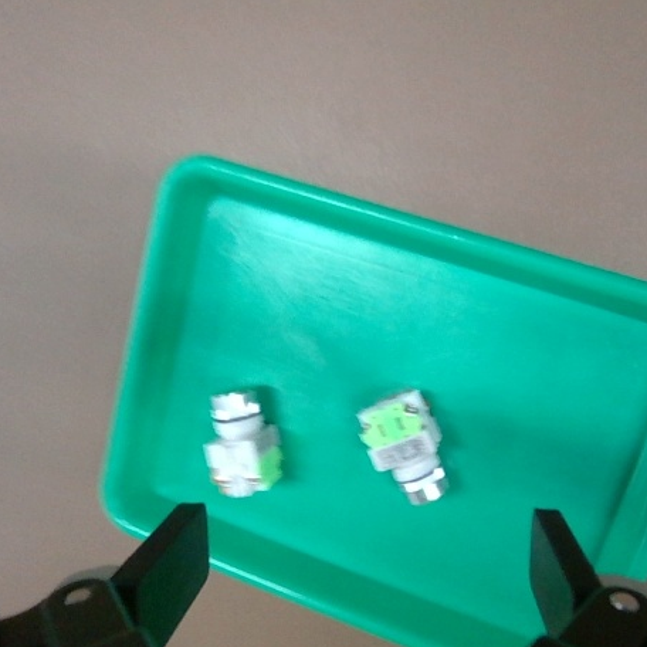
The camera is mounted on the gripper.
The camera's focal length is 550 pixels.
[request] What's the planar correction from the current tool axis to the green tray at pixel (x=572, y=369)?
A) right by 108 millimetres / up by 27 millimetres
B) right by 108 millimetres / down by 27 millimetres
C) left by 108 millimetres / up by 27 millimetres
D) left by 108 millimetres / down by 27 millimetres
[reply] A)
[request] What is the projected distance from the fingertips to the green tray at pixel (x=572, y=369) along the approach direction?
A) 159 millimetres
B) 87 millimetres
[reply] A)
